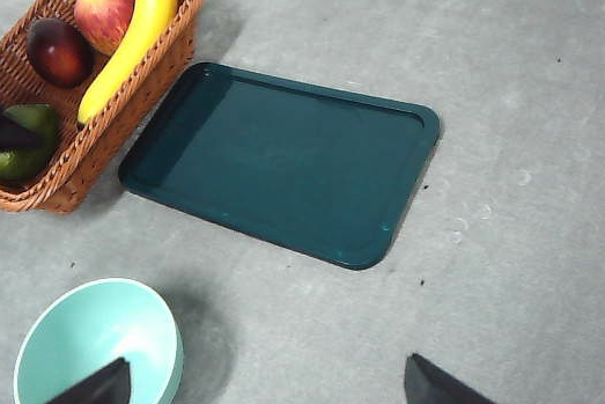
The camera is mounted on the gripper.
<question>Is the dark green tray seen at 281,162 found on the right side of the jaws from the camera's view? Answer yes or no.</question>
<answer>Yes.</answer>
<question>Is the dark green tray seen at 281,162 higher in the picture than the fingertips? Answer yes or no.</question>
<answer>Yes.</answer>
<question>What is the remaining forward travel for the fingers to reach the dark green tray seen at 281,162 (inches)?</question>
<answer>Roughly 14.0 in.</answer>
